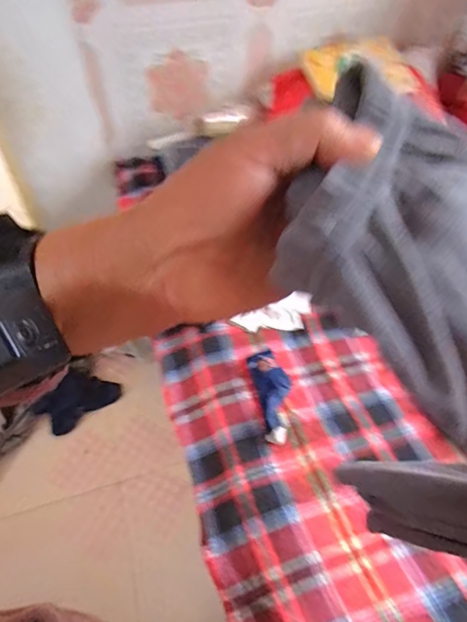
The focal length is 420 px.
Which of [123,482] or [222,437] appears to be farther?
[123,482]

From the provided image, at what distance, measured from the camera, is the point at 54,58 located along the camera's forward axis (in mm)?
1111

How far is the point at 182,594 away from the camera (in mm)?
1136

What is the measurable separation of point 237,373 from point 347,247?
0.74m

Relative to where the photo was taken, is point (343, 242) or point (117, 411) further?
point (117, 411)

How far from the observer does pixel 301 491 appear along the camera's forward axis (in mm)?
753

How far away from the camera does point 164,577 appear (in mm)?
1148

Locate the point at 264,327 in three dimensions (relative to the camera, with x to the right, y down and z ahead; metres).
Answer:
(0.069, 0.037, 0.958)

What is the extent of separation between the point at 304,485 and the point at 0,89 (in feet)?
4.24

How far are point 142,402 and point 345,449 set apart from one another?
30.82 inches

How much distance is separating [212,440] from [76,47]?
3.382ft

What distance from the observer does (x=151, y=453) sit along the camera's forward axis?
1.31 m

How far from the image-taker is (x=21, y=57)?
1.10m

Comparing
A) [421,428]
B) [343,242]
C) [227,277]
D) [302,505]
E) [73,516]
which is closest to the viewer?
[343,242]

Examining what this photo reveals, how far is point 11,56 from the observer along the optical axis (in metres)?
1.10

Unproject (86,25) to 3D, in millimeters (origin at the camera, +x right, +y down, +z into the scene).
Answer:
(-362, -703, 1041)

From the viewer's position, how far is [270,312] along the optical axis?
0.99 meters

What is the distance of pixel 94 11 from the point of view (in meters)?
1.02

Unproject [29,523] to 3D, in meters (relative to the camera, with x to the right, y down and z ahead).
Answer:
(-0.569, 0.593, 1.184)

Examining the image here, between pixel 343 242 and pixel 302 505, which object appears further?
pixel 302 505

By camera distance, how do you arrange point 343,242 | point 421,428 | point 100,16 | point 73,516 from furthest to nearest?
1. point 73,516
2. point 100,16
3. point 421,428
4. point 343,242

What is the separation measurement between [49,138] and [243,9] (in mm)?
641

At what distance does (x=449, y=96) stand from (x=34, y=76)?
1.22 m
